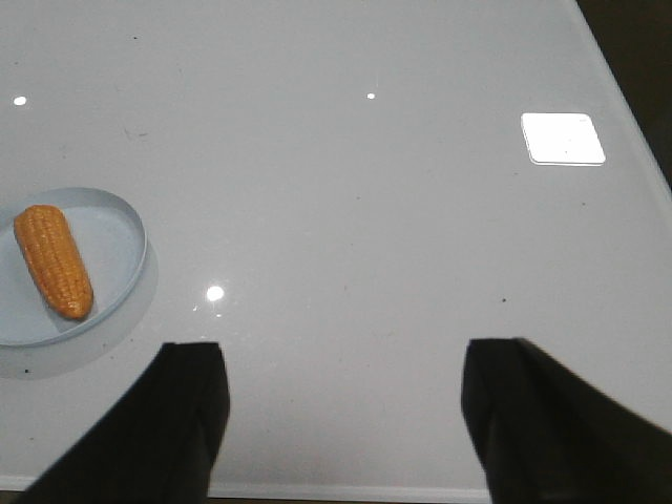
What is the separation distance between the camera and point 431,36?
0.762m

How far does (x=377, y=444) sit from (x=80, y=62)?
0.642m

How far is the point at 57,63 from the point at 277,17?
321mm

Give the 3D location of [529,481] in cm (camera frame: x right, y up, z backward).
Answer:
(2.9, -3.5, -7.6)

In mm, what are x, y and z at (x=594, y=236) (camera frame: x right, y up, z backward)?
(269, 3, -536)

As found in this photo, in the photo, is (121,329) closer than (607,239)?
Yes

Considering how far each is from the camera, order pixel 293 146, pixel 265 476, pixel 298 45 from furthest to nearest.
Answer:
pixel 298 45 > pixel 293 146 > pixel 265 476

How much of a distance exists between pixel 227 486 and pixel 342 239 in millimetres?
250

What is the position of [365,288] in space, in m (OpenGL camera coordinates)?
(0.032, -0.047, -0.498)

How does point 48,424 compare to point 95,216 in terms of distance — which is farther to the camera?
point 95,216

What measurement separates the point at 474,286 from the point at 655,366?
0.164 m

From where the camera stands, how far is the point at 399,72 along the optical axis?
0.708 metres

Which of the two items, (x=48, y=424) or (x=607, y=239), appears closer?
(x=48, y=424)

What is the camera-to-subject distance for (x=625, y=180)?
0.584 meters

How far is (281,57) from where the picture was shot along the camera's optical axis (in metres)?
0.731

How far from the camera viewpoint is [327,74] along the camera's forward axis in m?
0.707

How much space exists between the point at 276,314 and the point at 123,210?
21.5cm

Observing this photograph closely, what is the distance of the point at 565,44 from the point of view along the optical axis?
74.8 cm

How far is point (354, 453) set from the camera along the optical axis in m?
0.407

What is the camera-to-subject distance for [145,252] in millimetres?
505

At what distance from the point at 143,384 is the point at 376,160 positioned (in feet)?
1.739

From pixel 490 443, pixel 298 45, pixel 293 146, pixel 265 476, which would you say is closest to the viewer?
pixel 490 443

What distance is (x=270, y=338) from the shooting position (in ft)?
1.530
